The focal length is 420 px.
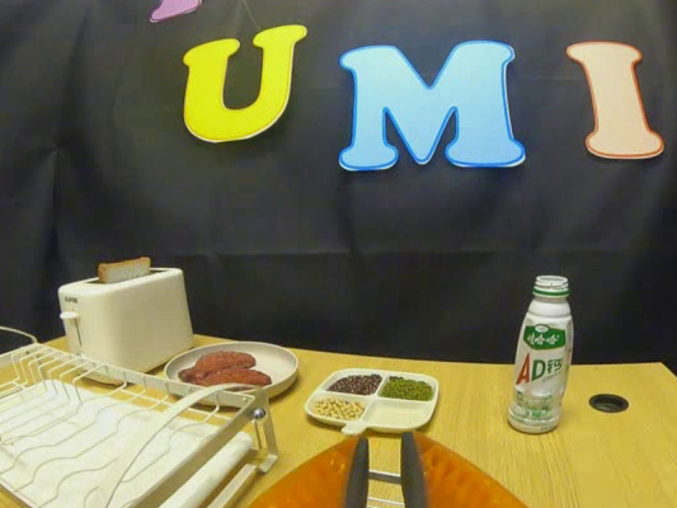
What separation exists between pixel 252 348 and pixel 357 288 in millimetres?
227

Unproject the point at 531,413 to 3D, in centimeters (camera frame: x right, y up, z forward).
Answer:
(19.3, -18.6, 36.1)

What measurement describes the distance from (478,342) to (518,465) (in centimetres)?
38.9

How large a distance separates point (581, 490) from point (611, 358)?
1.493ft

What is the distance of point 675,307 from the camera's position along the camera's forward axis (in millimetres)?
564

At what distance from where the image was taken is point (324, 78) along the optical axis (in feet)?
2.432

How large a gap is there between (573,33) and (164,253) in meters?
0.988

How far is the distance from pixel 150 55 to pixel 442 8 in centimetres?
69.9

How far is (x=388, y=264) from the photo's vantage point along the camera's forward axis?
2.396 ft

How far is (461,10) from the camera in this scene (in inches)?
25.94

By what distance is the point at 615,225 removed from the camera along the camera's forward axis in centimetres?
60.2

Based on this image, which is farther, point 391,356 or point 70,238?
point 70,238

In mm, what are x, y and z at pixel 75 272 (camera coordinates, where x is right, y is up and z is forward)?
(-696, -43, 938)

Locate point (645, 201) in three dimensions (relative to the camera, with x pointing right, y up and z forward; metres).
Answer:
(0.531, 0.116, 0.579)

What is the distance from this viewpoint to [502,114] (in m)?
0.654

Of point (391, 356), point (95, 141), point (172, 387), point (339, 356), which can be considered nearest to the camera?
point (172, 387)

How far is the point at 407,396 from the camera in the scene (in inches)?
18.40

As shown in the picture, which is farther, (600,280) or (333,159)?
(333,159)

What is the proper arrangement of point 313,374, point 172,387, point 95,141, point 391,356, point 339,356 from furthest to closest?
point 95,141 > point 391,356 > point 339,356 > point 313,374 > point 172,387

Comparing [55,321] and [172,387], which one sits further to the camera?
[55,321]

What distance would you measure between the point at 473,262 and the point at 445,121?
29.0cm

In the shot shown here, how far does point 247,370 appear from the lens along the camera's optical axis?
22.44 inches

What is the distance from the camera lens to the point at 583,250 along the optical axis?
623 mm
